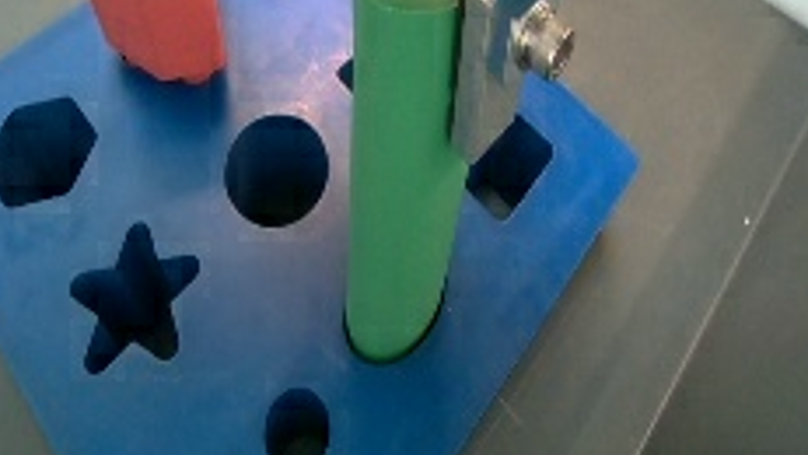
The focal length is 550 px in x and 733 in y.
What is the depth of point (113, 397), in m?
0.19
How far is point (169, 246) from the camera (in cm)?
21.1
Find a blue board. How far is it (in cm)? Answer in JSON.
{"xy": [257, 316], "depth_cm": 20.3}
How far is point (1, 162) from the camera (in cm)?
22.9
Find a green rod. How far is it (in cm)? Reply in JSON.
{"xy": [407, 176], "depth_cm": 14.2}
